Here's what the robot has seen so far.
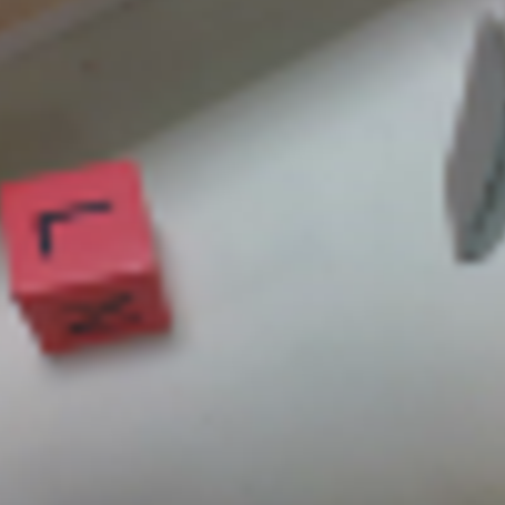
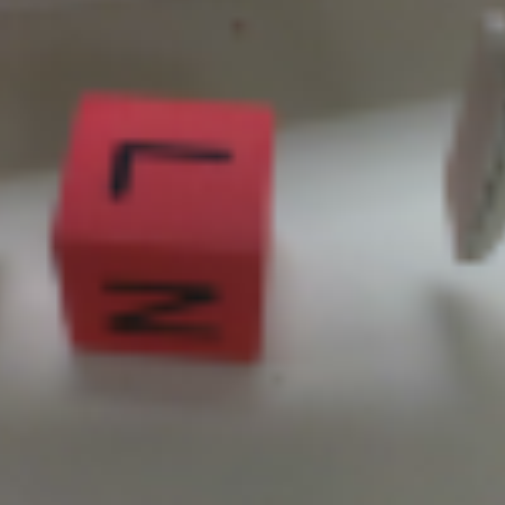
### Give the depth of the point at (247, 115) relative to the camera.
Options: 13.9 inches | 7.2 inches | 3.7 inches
7.2 inches

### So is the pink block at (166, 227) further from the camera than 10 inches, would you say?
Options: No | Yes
No

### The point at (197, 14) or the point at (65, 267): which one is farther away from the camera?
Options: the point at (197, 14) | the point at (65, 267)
the point at (197, 14)

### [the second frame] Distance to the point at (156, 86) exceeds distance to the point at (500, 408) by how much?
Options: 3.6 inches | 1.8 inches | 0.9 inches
1.8 inches

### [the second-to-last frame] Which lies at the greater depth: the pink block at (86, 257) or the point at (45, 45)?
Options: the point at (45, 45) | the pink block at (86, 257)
the point at (45, 45)

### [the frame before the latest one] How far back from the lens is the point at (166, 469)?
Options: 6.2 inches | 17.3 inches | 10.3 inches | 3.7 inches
10.3 inches

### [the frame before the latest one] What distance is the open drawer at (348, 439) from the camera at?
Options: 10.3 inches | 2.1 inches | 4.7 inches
10.3 inches

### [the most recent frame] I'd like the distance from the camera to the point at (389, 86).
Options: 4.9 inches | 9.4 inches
9.4 inches

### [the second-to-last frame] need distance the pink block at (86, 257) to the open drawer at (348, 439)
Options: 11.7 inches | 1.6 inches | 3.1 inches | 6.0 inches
3.1 inches

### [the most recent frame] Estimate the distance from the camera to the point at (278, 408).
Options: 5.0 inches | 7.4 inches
7.4 inches

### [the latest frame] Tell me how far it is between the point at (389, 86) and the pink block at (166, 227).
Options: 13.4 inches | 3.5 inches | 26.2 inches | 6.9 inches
3.5 inches

